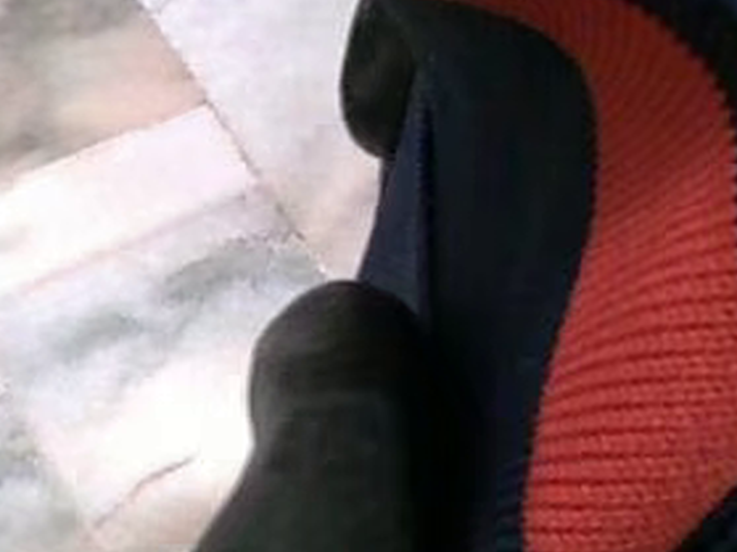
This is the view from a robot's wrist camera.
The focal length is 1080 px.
How far away from the viewer does the surface at (43,497) sit?
0.892 m.
Distance of the surface at (99,342) from the lens?
0.950 m.
Relative to the camera, is the surface at (149,445) nearer than the surface at (389,336)?
No.
